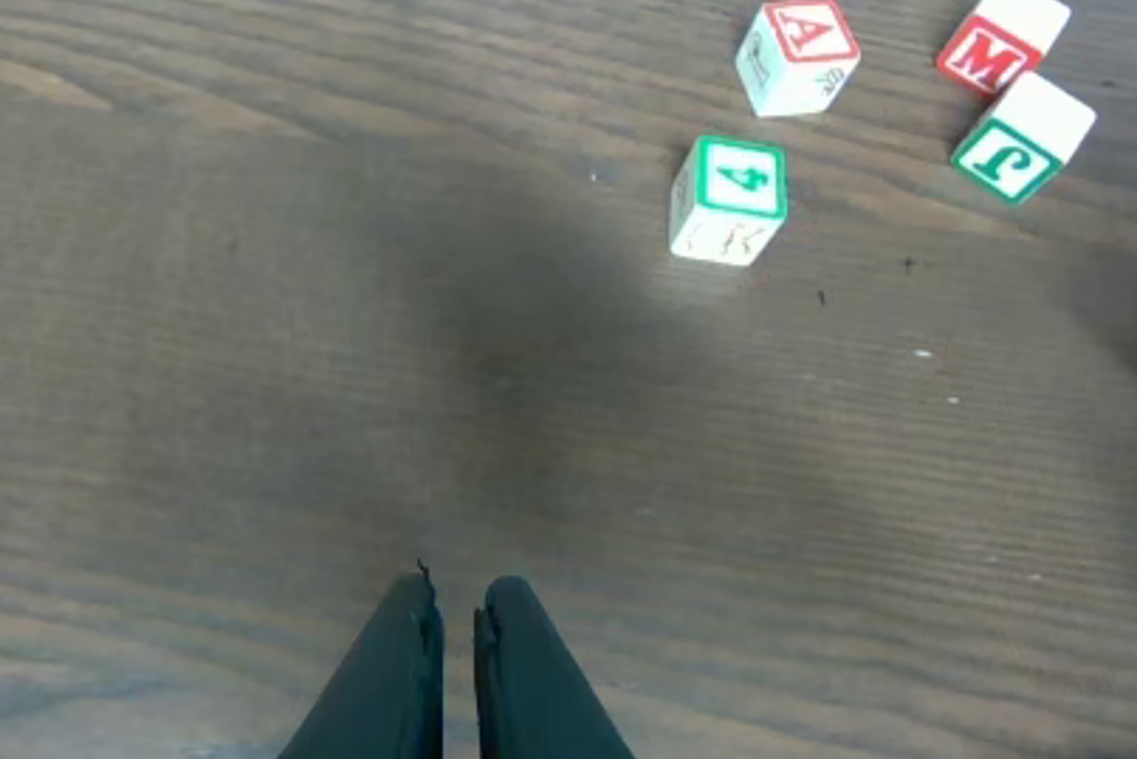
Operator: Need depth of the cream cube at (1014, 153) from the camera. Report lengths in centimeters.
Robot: 32.8 cm
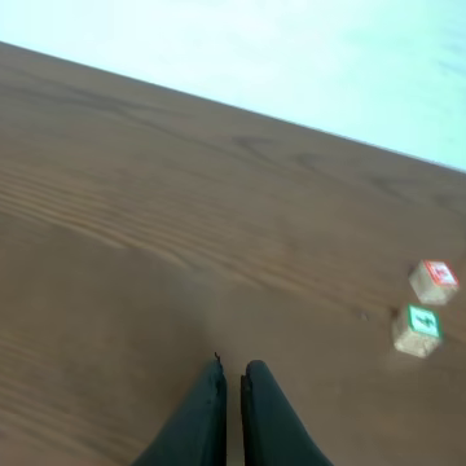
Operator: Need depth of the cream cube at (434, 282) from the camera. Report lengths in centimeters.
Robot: 41.4 cm
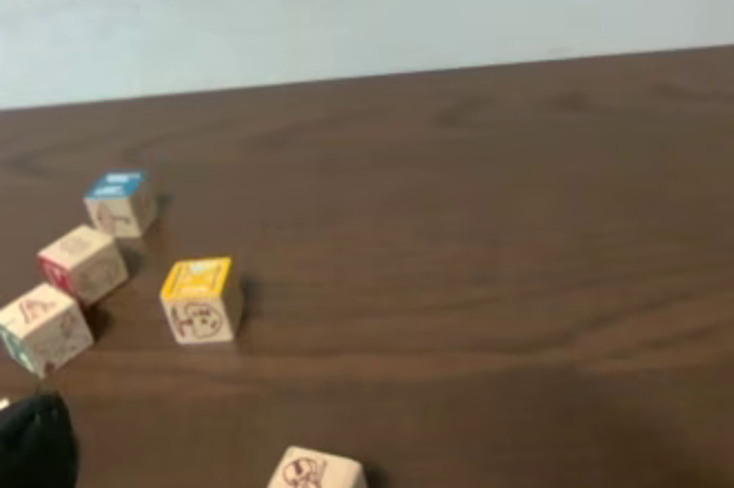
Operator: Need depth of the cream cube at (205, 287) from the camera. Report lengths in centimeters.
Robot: 34.8 cm
